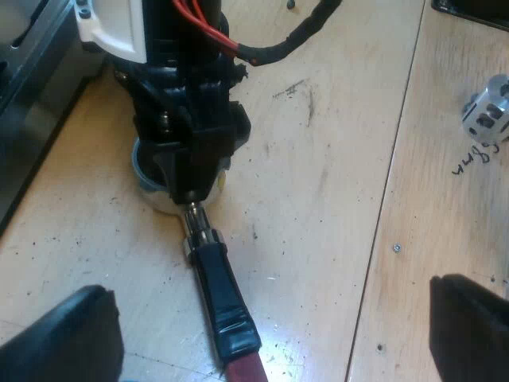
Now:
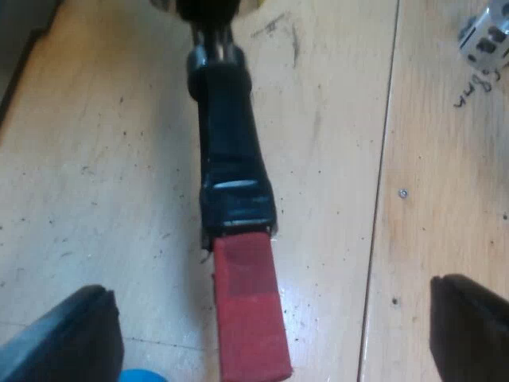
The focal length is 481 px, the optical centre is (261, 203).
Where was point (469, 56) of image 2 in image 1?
[470, 129]
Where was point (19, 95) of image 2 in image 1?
[65, 131]
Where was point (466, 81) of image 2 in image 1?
[466, 151]
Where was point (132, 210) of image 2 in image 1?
[149, 239]
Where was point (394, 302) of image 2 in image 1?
[380, 348]
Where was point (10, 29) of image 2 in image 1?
[65, 75]
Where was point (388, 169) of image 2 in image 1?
[385, 224]
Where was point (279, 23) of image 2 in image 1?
[299, 87]
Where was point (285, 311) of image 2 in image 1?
[276, 345]
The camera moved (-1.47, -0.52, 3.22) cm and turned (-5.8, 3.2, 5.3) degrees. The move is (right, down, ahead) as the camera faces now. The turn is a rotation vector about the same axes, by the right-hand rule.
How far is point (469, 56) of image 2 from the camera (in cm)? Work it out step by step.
Match in image 1: (470, 129)
Lens distortion: small
Corrected for the turn = (470, 129) rotated by (5.8, -3.2, -5.3) degrees = (433, 63)
Parallax in x = 433 − 469 = -36 px
Pixels from centre = 433 − 261 = 172 px
Depth = (focal length × move right − pixels from centre × move ahead) ÷ parallax = (481 × (-1.47) − 172 × 3.22) ÷ (-36) = (-707.07 − 553.84) ÷ (-36) = -1260.91 ÷ (-36) = 35.0 cm
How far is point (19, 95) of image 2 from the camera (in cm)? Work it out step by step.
Match in image 1: (65, 131)
Lens distortion: small
Corrected for the turn = (65, 131) rotated by (5.8, -3.2, -5.3) degrees = (20, 99)
Parallax in y = 99 − 95 = 4 px, too small to triangulate
Depth by eye ≈ 31.0 cm
